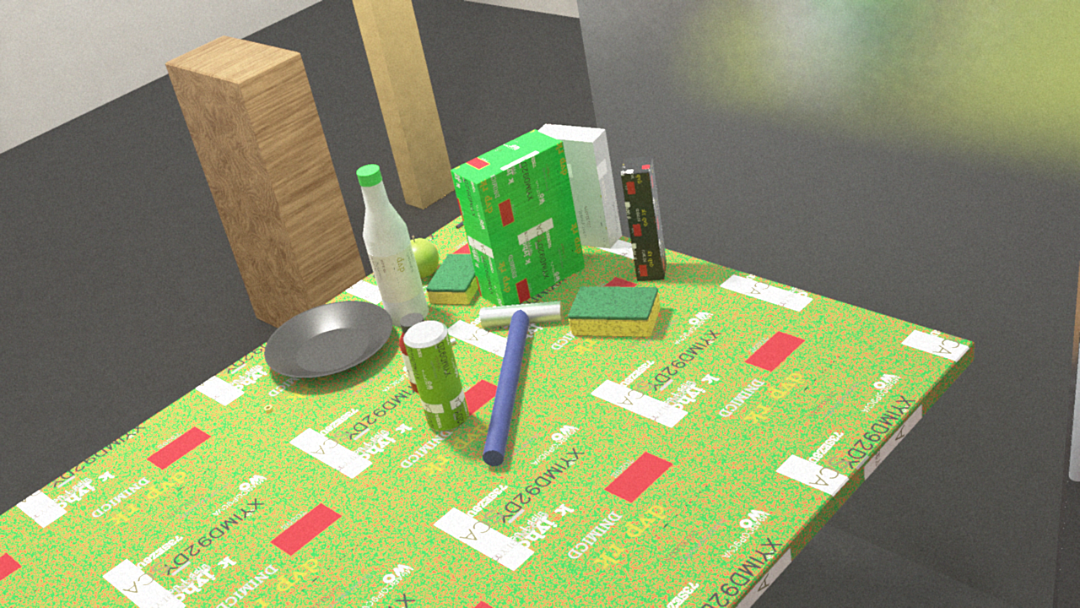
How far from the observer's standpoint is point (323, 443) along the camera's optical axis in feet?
4.990

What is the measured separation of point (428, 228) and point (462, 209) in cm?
187.0

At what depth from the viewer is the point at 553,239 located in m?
1.703

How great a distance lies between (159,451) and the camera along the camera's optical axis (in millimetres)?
1567

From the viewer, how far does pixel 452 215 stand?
11.659 feet

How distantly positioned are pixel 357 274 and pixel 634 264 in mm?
1498

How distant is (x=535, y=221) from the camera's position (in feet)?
5.486

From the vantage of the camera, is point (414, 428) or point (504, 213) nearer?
point (414, 428)

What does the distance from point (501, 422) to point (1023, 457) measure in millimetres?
897

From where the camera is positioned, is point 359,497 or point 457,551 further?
point 359,497

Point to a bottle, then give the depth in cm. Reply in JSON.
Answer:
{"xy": [390, 250], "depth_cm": 164.7}

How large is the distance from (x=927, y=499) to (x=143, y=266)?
2438 mm

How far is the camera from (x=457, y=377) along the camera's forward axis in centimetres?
147.4

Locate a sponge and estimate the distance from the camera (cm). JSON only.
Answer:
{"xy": [614, 312], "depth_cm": 159.3}

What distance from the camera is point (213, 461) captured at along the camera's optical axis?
60.23 inches

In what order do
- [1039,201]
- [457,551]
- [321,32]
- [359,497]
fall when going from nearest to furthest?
[457,551] → [359,497] → [1039,201] → [321,32]

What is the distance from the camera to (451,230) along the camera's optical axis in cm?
192.0

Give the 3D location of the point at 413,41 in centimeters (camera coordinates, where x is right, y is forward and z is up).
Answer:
(-35.1, 341.3, 72.9)

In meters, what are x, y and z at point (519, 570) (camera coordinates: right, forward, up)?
(-0.022, 1.282, -0.278)
